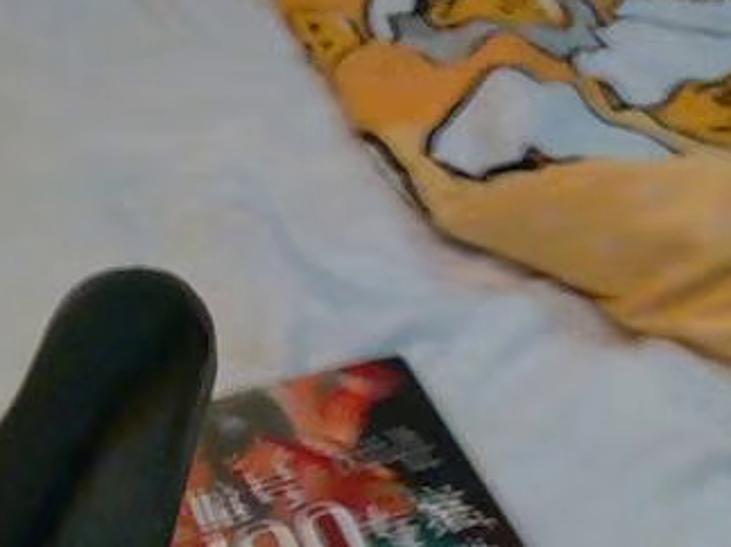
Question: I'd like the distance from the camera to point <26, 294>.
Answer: About 38.2 cm.

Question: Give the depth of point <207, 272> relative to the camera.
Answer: Point <207, 272> sits about 39.7 cm away.

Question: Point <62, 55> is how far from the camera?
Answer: I'd say 59.8 cm.

